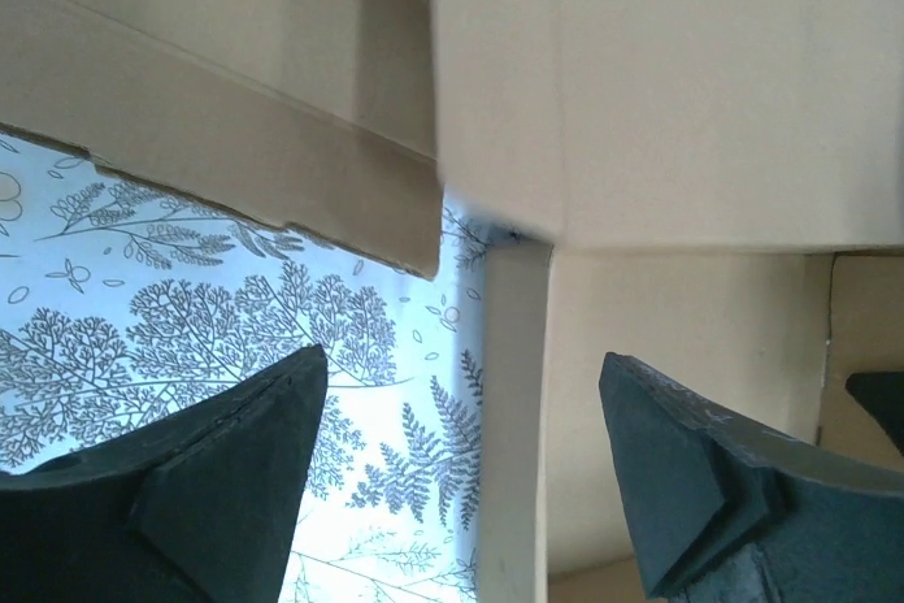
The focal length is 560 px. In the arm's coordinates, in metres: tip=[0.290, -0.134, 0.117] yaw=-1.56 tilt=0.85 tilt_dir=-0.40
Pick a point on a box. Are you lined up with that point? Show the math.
Box: at (757, 324)
Where the gripper would land, going straight down: (367, 315)
Offset right in the image ≈ 0.241 m
Offset up in the image ≈ -0.020 m
Image right, in the arm's axes = (cos(yaw), sin(yaw)) = (cos(-1.56), sin(-1.56)) = (0.011, -1.000)
Image up, in the arm's axes = (-sin(yaw), cos(yaw)) = (1.000, 0.011)
Move = offset right * image right + offset up * image up = 0.241 * (0.011, -1.000) + (-0.020) * (1.000, 0.011) = (-0.017, -0.241) m
Goal = tip + move = (0.290, -0.134) + (-0.017, -0.241) = (0.273, -0.375) m
Distance to move = sqrt((-0.017)^2 + (-0.241)^2) = 0.242 m
Lined up (within 0.02 m)? 0.242 >= 0.02, so no
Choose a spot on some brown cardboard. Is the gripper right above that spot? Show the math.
Brown cardboard: at (240, 95)
Where the gripper would land, going straight down: (367, 315)
Offset right in the image ≈ -0.049 m
Offset up in the image ≈ 0.087 m
Image right, in the arm's axes = (cos(yaw), sin(yaw)) = (cos(-1.56), sin(-1.56)) = (0.011, -1.000)
Image up, in the arm's axes = (-sin(yaw), cos(yaw)) = (1.000, 0.011)
Move = offset right * image right + offset up * image up = -0.049 * (0.011, -1.000) + 0.087 * (1.000, 0.011) = (0.086, 0.050) m
Goal = tip + move = (0.290, -0.134) + (0.086, 0.050) = (0.376, -0.084) m
Distance to move = sqrt(0.086^2 + 0.050^2) = 0.099 m
Lined up (within 0.02 m)? 0.099 >= 0.02, so no
